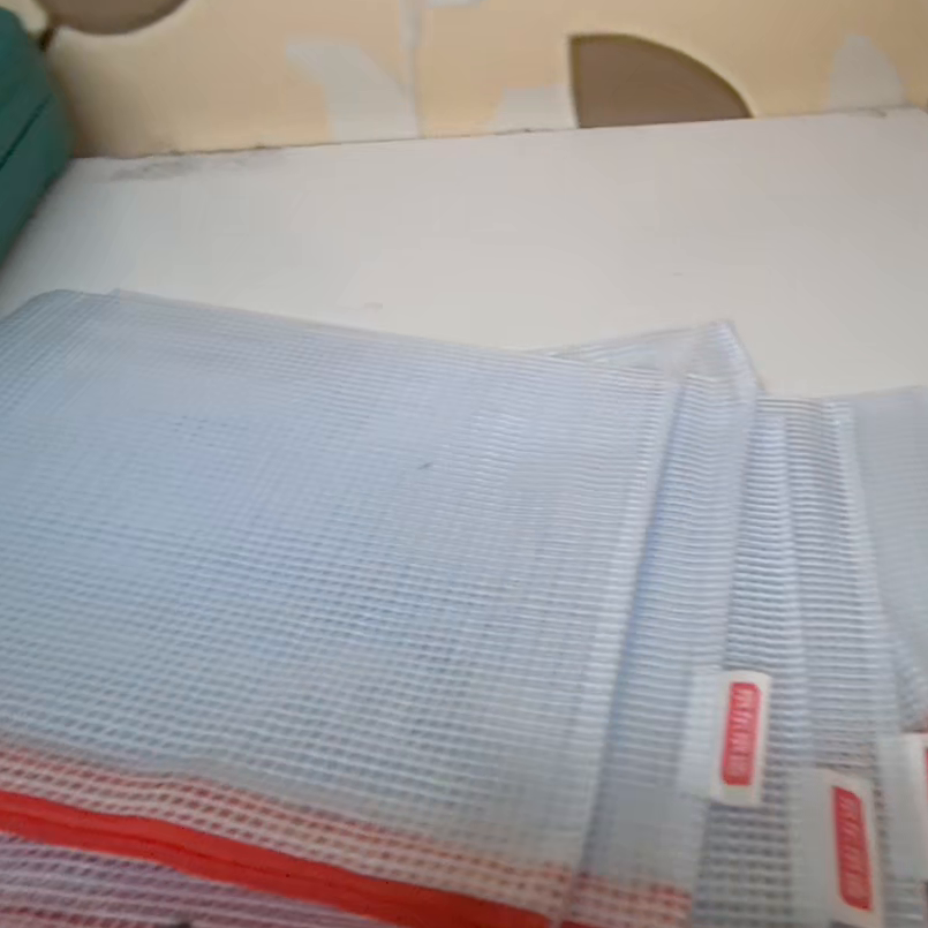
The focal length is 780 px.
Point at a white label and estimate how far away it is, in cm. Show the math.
Pixel: (731, 701)
Opposite edges: (720, 802), (733, 671)
Apparent size = √((733 - 720)² + (802 - 671)²) = 132 px
Actual size ≈ 3.1 cm
Distance from the camera = focal length × actual size / apparent size = 780 × 3.1 / 132 = 18.3 cm
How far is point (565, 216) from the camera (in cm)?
34.1
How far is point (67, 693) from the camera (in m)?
0.187
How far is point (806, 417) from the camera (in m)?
0.260
